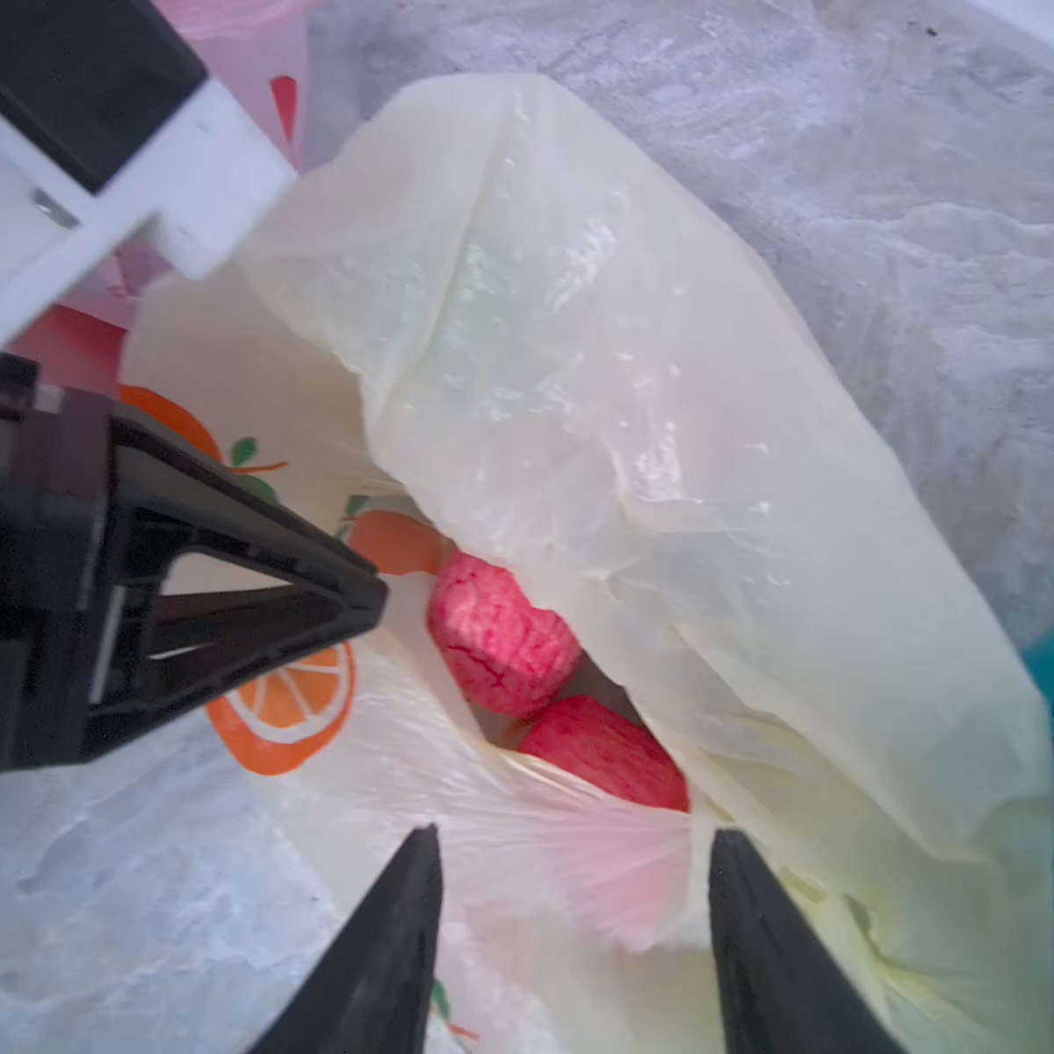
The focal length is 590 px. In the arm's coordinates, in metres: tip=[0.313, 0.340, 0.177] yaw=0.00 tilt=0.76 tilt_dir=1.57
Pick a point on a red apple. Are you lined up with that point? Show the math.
Red apple: at (605, 747)
Going straight down, the gripper lands at: (593, 790)
Offset right in the image ≈ 0.005 m
Offset up in the image ≈ 0.012 m
Image right, in the arm's axes = (cos(yaw), sin(yaw)) = (cos(0.00), sin(0.00)) = (1.000, 0.000)
Image up, in the arm's axes = (-sin(yaw), cos(yaw)) = (0.000, 1.000)
Move = offset right · image right + offset up · image up = 0.005 · (1.000, 0.000) + 0.012 · (0.000, 1.000) = (0.005, 0.012) m
Target = tip + move = (0.313, 0.340) + (0.005, 0.012) = (0.318, 0.352) m
Distance to move = √(0.005² + 0.012²) = 0.013 m
Lined up (within 0.02 m)? 0.013 < 0.02, so yes
